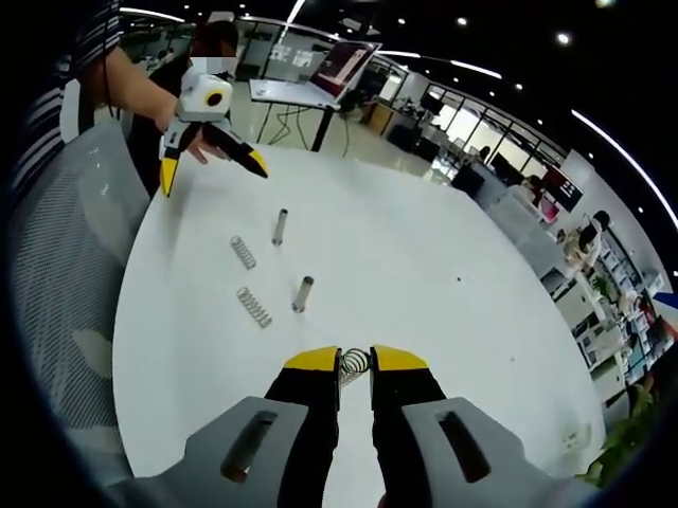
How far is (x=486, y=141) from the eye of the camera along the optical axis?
170.93 inches

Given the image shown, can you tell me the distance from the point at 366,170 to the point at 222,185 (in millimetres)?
442

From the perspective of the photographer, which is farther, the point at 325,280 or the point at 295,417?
the point at 325,280

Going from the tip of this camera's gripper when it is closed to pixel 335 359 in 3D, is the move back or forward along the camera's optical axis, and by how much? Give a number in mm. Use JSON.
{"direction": "back", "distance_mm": 31}

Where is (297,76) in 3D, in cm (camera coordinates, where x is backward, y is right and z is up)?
(-395.2, -119.4, 405.4)

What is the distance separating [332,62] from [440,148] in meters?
5.01

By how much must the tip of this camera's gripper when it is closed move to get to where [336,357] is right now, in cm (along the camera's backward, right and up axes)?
(2.8, -1.0, 1.2)

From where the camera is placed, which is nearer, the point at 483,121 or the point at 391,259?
the point at 391,259

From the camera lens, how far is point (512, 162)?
13.194ft

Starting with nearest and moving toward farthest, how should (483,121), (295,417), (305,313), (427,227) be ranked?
(295,417), (305,313), (427,227), (483,121)

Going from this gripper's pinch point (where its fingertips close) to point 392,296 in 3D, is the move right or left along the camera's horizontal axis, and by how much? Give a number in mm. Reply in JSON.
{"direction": "right", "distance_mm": 63}

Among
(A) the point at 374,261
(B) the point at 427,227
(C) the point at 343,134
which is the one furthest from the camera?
(C) the point at 343,134

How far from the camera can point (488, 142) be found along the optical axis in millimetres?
4309

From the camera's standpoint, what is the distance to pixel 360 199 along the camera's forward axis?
0.52 metres

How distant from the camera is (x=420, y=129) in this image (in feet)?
14.48

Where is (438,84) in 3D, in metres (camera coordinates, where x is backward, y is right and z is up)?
(-4.796, 2.594, 4.854)

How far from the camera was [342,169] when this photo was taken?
607 mm

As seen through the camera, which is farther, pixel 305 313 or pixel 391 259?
pixel 391 259

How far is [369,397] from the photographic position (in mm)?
210

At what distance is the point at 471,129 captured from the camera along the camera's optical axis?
4.56 meters

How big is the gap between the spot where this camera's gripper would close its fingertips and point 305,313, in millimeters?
146

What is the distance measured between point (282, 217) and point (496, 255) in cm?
68.4

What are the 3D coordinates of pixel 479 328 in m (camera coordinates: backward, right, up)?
(-0.357, 0.248, -0.147)

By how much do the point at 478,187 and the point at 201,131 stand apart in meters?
4.92

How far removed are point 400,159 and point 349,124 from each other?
1.54 m

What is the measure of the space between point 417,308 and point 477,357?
0.14m

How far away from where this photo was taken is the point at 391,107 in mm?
4527
